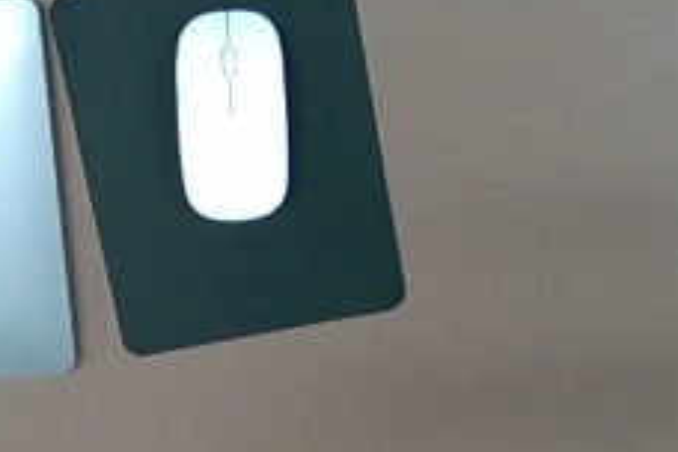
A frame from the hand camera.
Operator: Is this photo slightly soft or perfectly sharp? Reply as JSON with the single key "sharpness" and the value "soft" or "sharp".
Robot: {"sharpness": "soft"}
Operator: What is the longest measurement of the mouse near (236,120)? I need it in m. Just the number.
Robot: 0.113
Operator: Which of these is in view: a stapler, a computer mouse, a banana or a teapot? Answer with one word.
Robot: Mouse
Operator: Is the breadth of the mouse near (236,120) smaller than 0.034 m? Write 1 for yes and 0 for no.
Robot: 0
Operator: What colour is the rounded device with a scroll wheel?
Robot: It is white.
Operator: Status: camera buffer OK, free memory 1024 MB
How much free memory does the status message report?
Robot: The status message reports 1024 MB of free memory.
